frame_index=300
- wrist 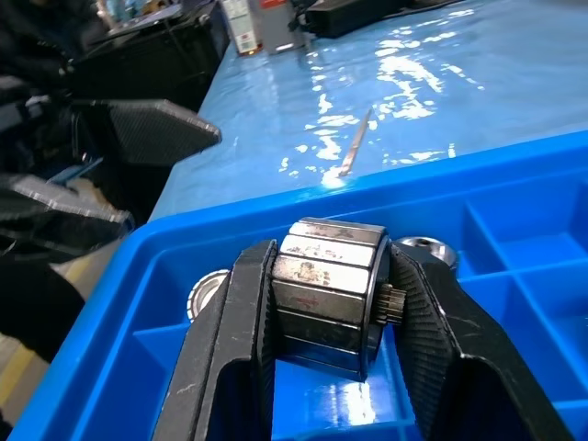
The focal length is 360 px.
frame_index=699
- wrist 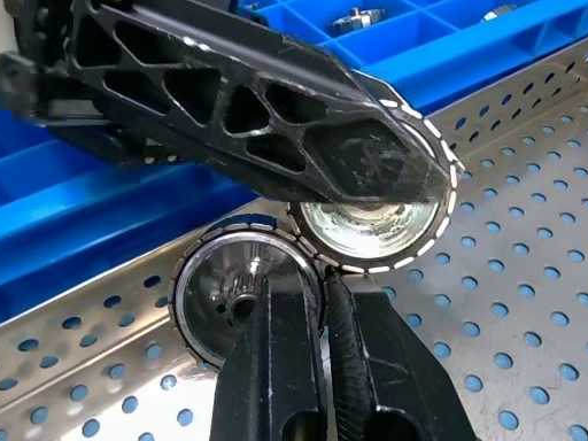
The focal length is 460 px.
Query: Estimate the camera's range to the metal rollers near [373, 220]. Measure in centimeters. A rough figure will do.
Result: About 11 cm
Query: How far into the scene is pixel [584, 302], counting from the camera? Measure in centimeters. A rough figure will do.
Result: About 18 cm
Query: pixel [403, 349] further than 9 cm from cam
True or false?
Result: False
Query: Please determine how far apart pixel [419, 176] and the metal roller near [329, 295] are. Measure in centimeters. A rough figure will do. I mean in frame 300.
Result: About 11 cm
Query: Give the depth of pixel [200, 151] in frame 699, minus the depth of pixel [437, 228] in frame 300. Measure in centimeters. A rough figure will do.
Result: -9 cm
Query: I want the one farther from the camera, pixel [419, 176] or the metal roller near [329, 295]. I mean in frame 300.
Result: Pixel [419, 176]
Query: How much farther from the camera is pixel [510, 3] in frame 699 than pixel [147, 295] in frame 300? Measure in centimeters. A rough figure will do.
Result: 7 cm
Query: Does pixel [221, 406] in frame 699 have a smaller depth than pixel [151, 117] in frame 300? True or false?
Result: True
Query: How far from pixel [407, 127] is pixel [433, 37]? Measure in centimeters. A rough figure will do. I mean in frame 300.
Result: About 29 cm
